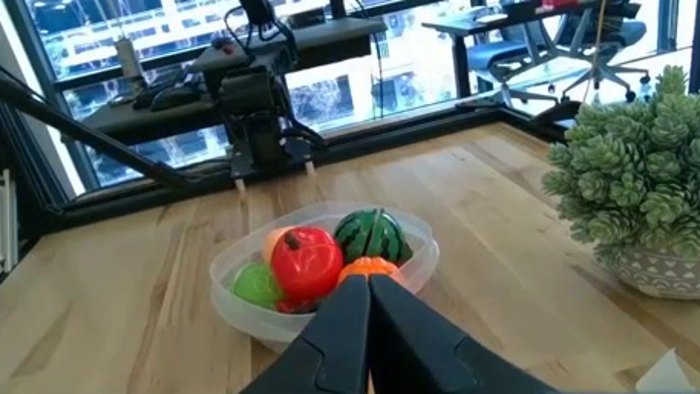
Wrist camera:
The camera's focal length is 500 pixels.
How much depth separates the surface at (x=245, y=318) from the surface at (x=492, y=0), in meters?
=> 3.246
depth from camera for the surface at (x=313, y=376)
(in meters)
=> 0.062
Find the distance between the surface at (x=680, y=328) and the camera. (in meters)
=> 0.328
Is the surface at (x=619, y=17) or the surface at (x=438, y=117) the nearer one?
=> surface at (x=438, y=117)
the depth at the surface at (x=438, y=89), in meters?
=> 3.615
